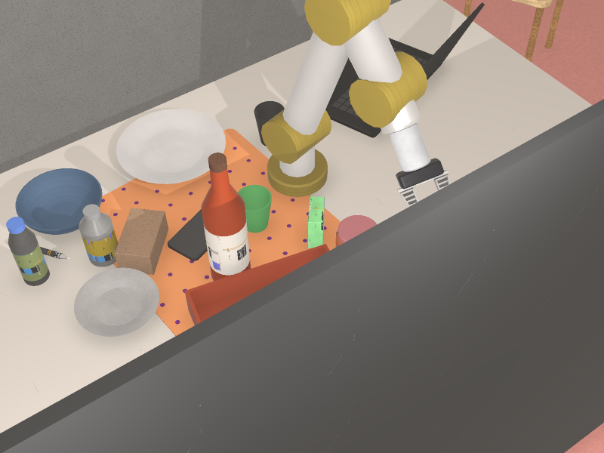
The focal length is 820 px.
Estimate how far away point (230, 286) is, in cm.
150.4
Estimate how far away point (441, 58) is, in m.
1.847
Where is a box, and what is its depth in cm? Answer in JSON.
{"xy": [142, 240], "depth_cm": 155.5}
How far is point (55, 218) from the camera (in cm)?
166.2
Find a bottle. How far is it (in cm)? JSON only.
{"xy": [224, 223], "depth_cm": 140.8}
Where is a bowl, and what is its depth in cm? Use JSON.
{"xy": [57, 200], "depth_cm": 169.3}
